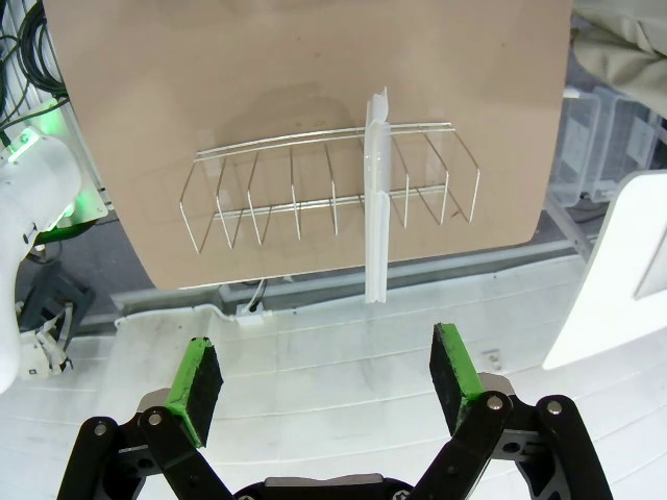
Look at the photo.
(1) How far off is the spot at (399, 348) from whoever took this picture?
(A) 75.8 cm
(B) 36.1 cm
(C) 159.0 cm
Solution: C
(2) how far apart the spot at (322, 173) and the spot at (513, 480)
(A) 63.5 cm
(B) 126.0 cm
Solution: B
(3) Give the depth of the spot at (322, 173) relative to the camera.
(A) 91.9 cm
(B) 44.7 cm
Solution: B
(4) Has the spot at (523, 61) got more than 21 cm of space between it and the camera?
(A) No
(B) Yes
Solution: B
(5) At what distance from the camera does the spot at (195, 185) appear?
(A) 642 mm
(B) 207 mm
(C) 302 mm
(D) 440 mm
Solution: D
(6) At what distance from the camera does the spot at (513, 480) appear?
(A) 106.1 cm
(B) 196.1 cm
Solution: A
